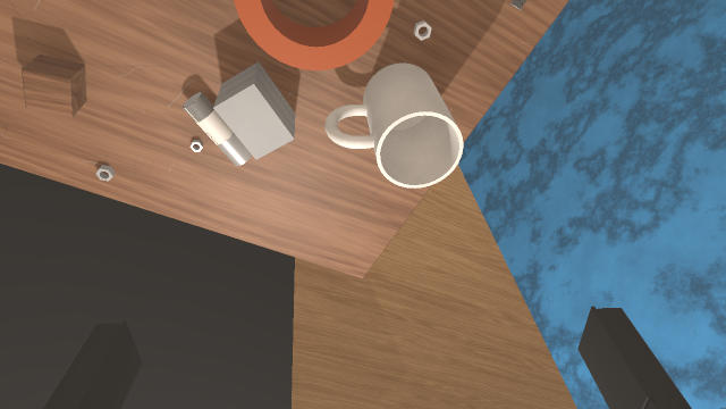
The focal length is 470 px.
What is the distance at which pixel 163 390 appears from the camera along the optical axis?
23.14 inches

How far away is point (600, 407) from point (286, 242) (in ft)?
1.432

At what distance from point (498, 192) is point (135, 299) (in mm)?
653

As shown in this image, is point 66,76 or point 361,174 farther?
point 361,174

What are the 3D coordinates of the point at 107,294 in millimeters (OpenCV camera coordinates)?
(-353, 125, 647)

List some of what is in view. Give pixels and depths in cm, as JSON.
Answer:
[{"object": "battery", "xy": [216, 128], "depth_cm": 40.7}, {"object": "mug", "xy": [412, 140], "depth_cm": 42.6}, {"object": "block", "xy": [255, 111], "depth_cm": 37.2}, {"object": "nut", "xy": [419, 26], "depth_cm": 38.5}]

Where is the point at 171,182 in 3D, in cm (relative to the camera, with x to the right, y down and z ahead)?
(-18.7, -2.2, 45.8)

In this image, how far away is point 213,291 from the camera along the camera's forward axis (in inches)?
29.23

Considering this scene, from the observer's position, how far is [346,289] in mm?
1936

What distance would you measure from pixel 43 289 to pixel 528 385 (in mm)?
2483

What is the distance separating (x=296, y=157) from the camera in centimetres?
45.5

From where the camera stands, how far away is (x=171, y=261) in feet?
2.444

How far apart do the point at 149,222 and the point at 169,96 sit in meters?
0.440

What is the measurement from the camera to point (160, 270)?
721 millimetres

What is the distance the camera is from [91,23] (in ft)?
1.197

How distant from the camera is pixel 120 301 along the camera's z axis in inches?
25.56

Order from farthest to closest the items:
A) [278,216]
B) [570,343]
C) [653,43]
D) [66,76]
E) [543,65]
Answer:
1. [543,65]
2. [653,43]
3. [570,343]
4. [278,216]
5. [66,76]

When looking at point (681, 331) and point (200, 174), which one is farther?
point (681, 331)
